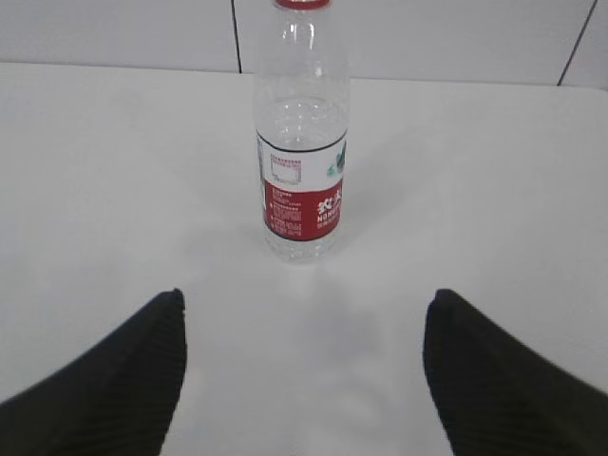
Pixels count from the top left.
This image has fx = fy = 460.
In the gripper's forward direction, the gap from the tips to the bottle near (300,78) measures 18 cm.
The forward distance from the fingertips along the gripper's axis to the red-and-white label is 19 cm.
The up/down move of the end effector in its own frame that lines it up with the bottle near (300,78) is 3 cm up.
